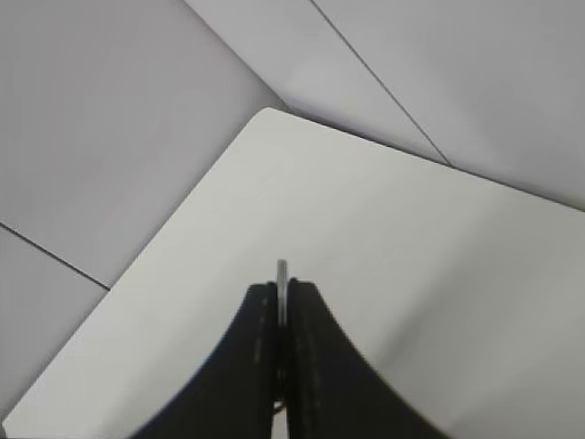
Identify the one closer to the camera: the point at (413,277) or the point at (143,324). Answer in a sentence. Between the point at (413,277) and the point at (143,324), the one closer to the camera is the point at (413,277).
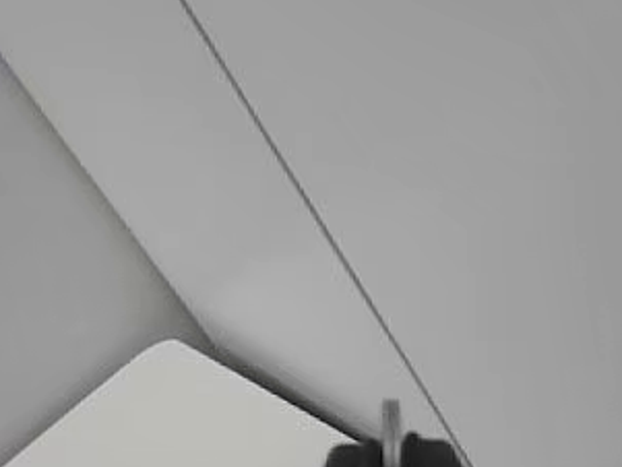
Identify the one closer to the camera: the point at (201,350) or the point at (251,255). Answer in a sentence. Between the point at (201,350) and the point at (251,255), the one closer to the camera is the point at (251,255).
